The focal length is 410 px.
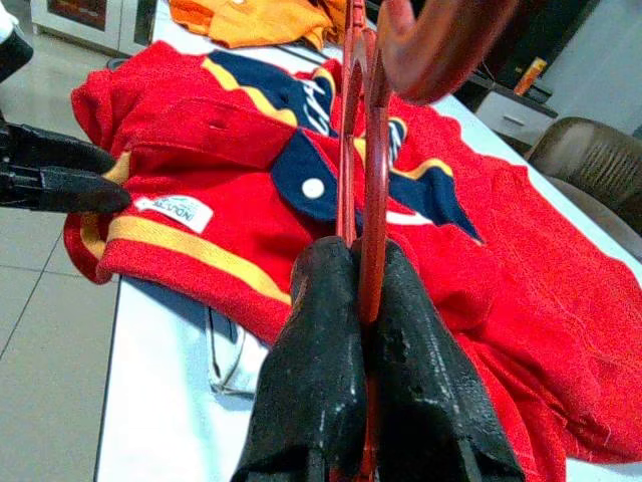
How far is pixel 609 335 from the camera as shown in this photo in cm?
35.3

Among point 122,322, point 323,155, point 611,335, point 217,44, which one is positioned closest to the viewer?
point 122,322

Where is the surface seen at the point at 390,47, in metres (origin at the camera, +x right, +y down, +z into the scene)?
(0.010, -0.028, 0.060)

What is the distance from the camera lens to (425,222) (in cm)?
26.0

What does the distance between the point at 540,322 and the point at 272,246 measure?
18.8cm

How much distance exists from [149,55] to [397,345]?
0.43 meters

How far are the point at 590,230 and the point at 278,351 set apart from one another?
0.71 metres

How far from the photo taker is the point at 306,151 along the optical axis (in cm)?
28.2

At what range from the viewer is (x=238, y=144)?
281 mm

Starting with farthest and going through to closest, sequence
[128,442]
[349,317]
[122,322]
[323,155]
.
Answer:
1. [323,155]
2. [122,322]
3. [128,442]
4. [349,317]

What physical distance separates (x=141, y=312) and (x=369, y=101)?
0.616 ft

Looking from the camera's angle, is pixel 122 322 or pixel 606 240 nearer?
pixel 122 322

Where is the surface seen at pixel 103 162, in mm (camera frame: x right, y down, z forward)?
(-158, -55, 296)

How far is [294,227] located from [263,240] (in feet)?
0.07

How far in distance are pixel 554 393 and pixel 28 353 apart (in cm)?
96.3

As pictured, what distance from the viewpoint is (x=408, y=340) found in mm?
62

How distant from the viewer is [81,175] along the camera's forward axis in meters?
0.24

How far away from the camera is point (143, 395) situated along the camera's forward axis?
0.19 m

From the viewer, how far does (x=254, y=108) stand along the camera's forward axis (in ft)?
1.17

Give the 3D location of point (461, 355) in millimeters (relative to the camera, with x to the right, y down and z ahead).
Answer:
(22, 18, 63)

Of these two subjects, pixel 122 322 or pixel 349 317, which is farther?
pixel 122 322

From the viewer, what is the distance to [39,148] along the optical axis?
10.35 inches

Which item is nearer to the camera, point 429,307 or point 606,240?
point 429,307
